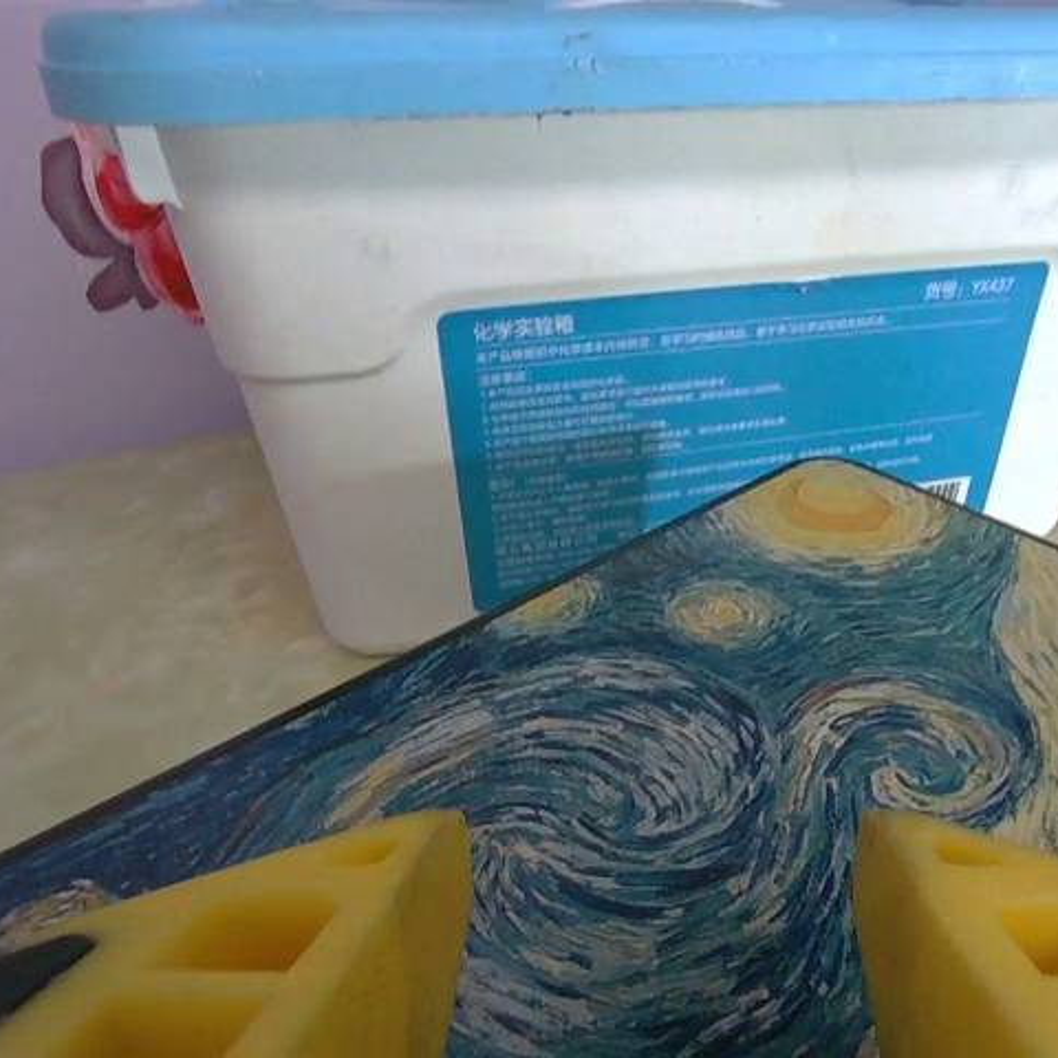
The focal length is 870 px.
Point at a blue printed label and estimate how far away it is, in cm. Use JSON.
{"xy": [609, 413], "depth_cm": 24.6}
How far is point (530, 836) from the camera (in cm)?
12.4
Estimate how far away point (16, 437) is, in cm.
39.9
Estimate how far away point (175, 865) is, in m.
0.121
